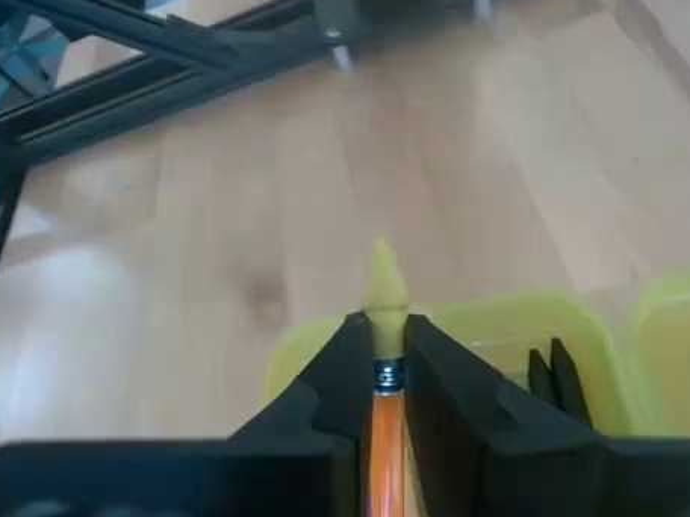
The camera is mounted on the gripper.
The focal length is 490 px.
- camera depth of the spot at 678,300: 21.1cm
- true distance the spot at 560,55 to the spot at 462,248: 15.4cm
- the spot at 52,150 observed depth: 42.1cm
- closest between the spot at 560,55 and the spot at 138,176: The spot at 560,55
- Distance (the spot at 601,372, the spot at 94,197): 36.3cm
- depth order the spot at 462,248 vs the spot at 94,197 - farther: The spot at 94,197
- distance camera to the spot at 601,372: 20.2cm
